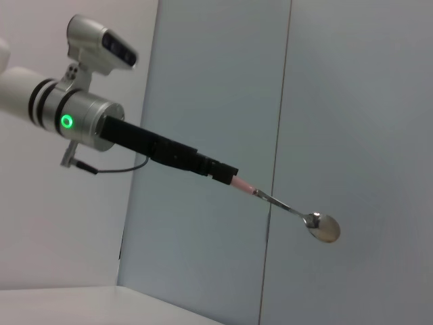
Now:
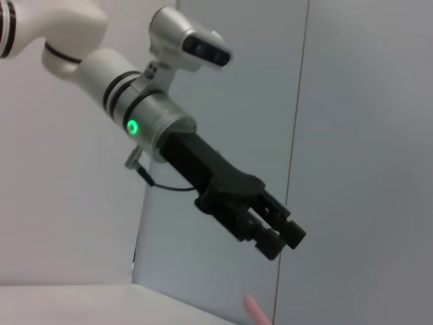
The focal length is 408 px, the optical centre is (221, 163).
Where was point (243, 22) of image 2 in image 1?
[228, 21]
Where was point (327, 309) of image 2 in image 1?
[314, 308]
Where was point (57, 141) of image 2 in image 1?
[40, 142]
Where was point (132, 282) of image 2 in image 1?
[117, 284]
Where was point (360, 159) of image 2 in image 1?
[345, 158]
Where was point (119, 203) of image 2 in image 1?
[104, 204]
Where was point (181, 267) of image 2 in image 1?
[168, 268]
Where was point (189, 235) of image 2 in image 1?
[175, 235]
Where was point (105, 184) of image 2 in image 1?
[90, 185]
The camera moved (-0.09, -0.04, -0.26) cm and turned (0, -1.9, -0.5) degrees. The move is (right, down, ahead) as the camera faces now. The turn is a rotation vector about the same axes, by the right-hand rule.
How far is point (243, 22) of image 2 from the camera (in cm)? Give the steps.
Same point in image 1: (228, 21)
Lens distortion: small
Corrected for the turn = (228, 21) rotated by (0, 1.9, 0.5) degrees = (243, 21)
Parallax in y = 21 − 22 = -1 px, too small to triangulate
Depth by eye ≈ 88.7 cm
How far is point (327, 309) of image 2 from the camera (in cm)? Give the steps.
Same point in image 1: (314, 308)
Lens distortion: small
Corrected for the turn = (314, 308) rotated by (0, 1.9, 0.5) degrees = (327, 310)
Parallax in y = 310 − 309 = 1 px, too small to triangulate
Depth by eye ≈ 63.4 cm
